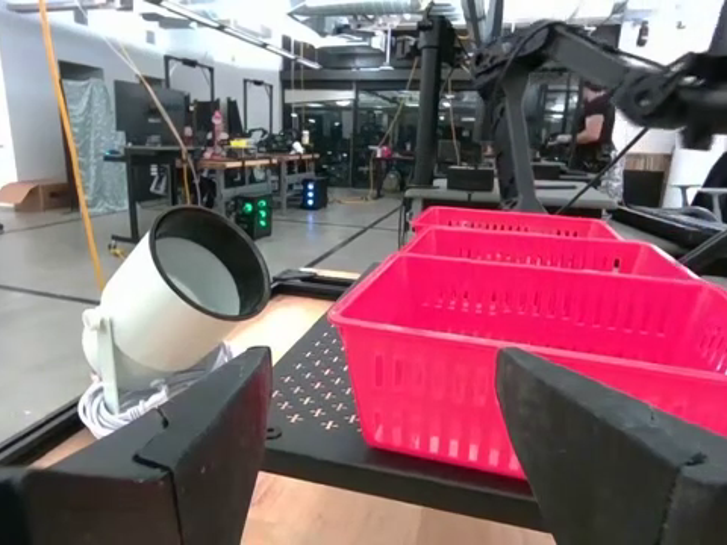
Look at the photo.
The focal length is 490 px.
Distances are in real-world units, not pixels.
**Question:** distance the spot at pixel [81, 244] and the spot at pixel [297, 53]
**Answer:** 3.31 meters or so.

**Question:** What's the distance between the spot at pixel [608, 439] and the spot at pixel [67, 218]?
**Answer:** They're about 5.96 meters apart.

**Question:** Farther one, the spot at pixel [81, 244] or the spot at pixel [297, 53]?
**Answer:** The spot at pixel [297, 53], I'd say.

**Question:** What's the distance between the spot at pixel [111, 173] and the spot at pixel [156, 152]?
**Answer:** Just about 1.14 meters.

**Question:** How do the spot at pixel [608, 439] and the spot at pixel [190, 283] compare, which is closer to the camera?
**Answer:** The spot at pixel [608, 439] is in front.

